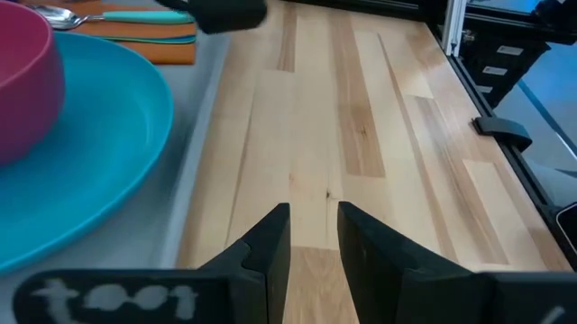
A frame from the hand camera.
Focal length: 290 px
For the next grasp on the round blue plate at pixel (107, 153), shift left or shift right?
left
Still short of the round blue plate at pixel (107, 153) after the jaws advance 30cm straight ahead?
Nope
